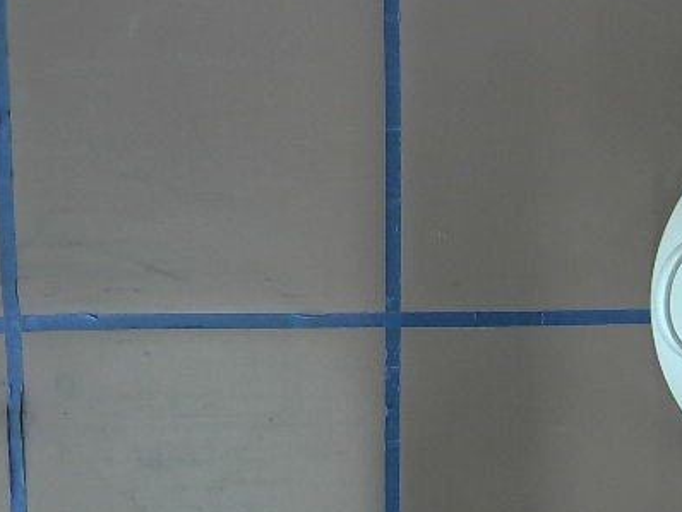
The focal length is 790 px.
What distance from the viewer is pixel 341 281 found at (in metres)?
0.509

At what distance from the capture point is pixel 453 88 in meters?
0.505

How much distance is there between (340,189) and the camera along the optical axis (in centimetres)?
50.7

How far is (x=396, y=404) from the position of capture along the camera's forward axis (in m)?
0.510

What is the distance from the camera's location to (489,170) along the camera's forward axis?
1.660 feet

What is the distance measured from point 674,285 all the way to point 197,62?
1.026 ft

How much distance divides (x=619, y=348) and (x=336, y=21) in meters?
0.277

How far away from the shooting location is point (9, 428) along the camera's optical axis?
51.3 centimetres

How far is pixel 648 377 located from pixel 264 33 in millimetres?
331

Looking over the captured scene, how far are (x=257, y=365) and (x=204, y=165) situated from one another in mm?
131

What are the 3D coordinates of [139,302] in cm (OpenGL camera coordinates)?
(-12.7, -3.0, -51.1)

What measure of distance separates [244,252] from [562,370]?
22.0 cm

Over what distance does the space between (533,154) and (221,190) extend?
0.199m

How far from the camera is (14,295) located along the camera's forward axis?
0.511m

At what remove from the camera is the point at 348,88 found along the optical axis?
0.506 meters

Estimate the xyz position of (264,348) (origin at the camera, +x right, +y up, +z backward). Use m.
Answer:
(-0.049, -0.060, -0.510)

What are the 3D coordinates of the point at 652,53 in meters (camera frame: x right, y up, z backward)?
(0.198, 0.129, -0.503)

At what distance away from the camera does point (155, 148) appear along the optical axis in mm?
508
